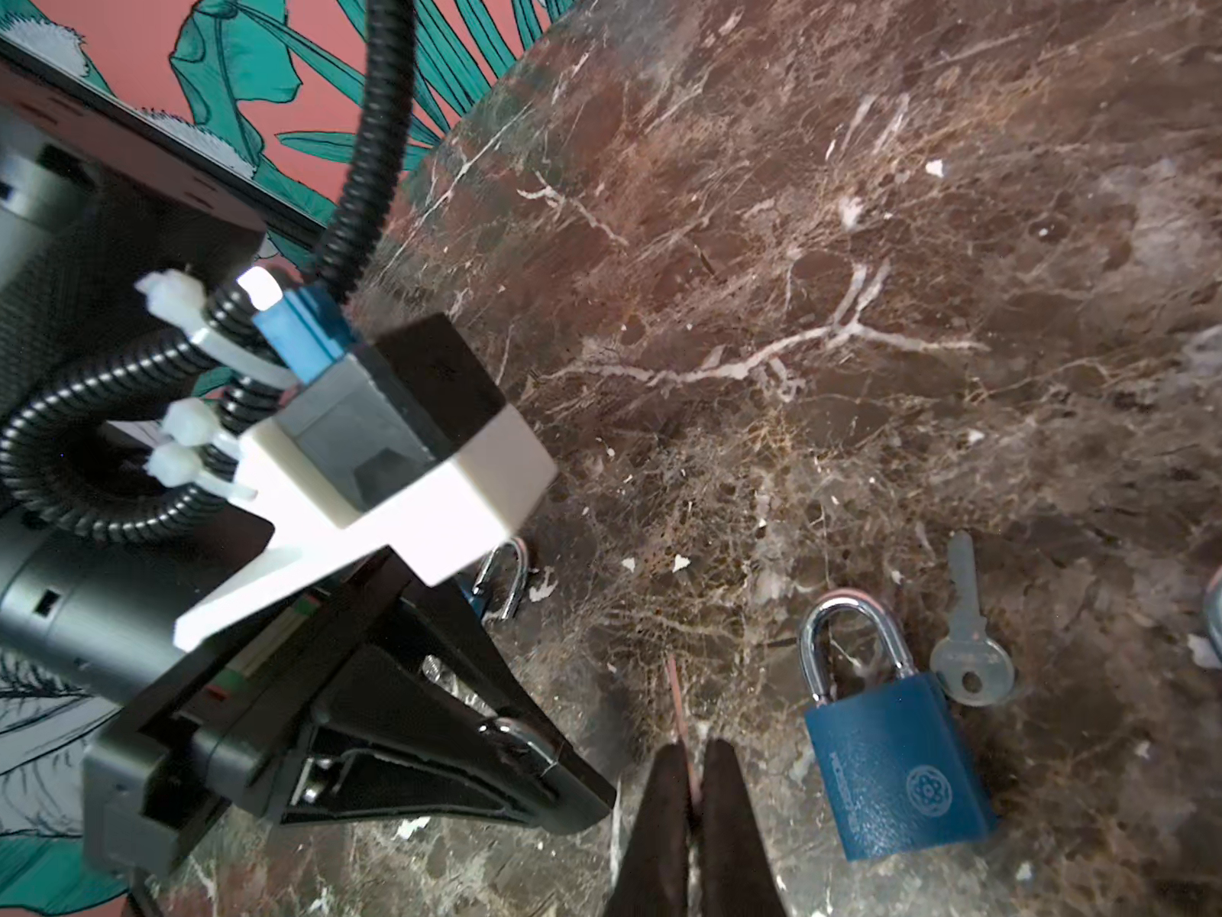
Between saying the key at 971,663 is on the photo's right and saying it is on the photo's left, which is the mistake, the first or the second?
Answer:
the second
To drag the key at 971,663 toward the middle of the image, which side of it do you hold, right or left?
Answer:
left
